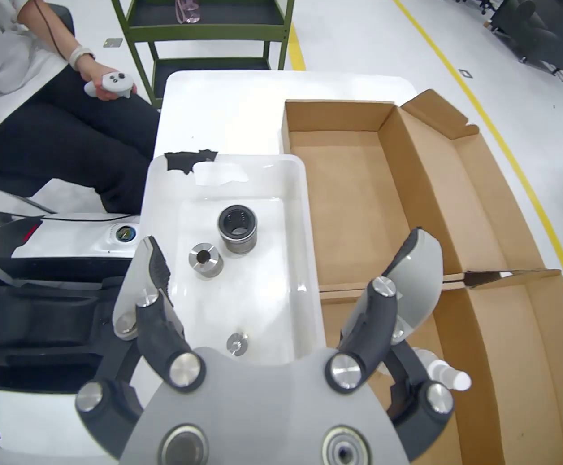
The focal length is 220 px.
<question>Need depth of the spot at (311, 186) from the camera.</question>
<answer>37.6 centimeters, roughly.</answer>
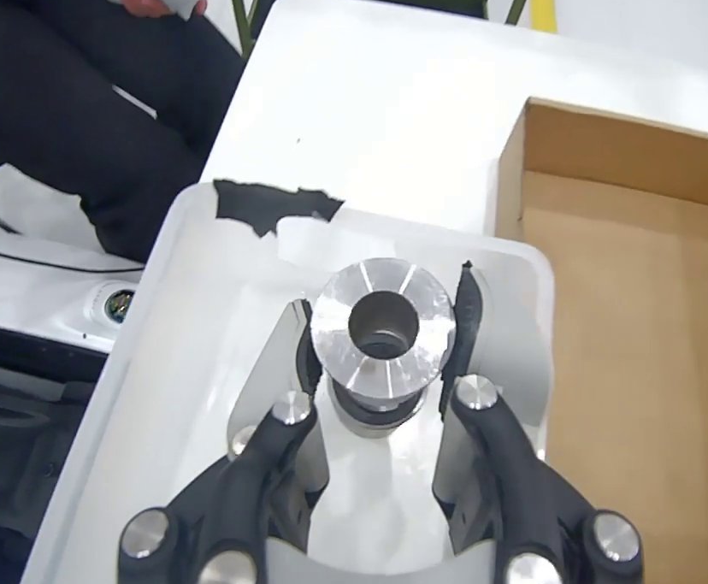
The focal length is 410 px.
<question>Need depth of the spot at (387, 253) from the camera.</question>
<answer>23.0 centimeters, roughly.</answer>
